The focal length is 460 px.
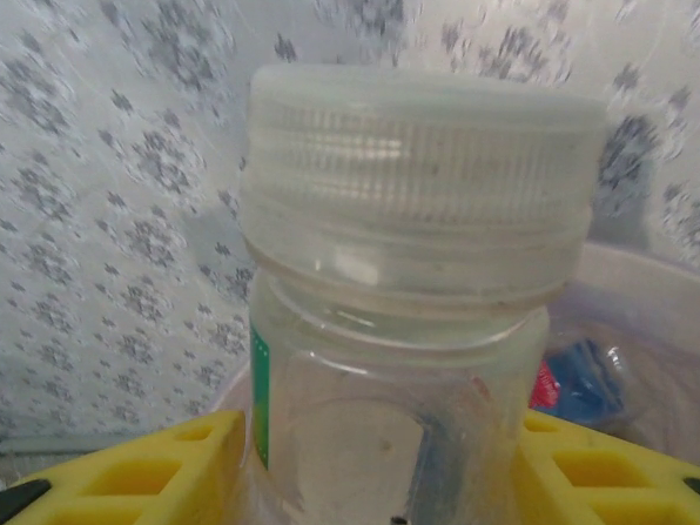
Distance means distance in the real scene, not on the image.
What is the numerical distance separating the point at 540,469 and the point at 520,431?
1.2cm

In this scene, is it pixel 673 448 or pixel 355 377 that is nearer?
pixel 355 377

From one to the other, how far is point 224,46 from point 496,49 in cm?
14.9

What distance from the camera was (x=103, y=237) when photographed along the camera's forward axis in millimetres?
381

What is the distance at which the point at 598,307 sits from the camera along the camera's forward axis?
229mm

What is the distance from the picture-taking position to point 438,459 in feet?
0.167

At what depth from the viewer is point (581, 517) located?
5.4 centimetres

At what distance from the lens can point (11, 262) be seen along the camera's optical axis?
0.420 metres

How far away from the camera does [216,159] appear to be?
0.311 meters

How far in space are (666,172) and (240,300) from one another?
33.5 centimetres

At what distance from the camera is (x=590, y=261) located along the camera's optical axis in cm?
21.8

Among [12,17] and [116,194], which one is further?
[116,194]

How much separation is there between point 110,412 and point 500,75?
62.0 centimetres

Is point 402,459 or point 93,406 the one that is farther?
point 93,406

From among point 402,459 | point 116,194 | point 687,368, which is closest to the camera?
point 402,459

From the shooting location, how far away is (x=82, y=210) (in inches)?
14.26

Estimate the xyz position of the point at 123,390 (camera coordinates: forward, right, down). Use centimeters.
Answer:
(56.5, -27.6, 15.7)

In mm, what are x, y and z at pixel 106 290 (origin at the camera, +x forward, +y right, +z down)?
(431, -227, 26)

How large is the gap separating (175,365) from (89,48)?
340 mm

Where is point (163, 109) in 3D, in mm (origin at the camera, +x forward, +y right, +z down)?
(290, -118, -97)

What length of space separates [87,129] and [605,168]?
0.336 m

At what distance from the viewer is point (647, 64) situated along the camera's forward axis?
23.2cm

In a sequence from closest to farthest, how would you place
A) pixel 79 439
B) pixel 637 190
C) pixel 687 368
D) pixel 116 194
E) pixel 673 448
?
1. pixel 687 368
2. pixel 673 448
3. pixel 637 190
4. pixel 116 194
5. pixel 79 439
